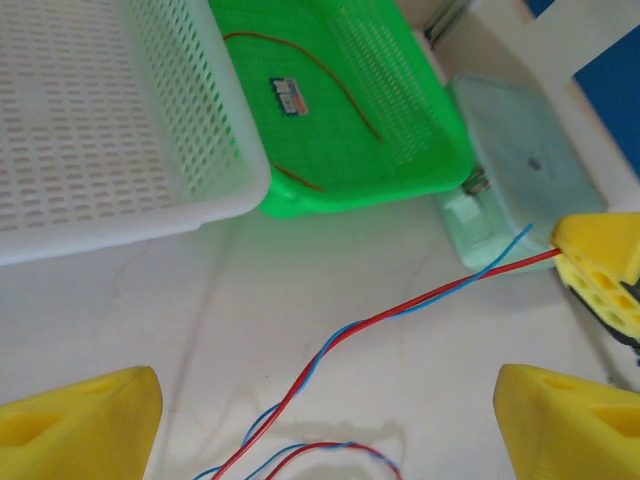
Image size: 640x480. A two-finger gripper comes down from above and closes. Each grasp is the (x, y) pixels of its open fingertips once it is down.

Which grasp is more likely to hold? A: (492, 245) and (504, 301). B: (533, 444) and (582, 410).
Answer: A

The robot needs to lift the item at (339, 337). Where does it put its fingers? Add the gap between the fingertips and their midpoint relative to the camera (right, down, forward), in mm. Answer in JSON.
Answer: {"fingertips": [[467, 260], [515, 309]], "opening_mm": 39, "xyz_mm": [93, 25, 212]}

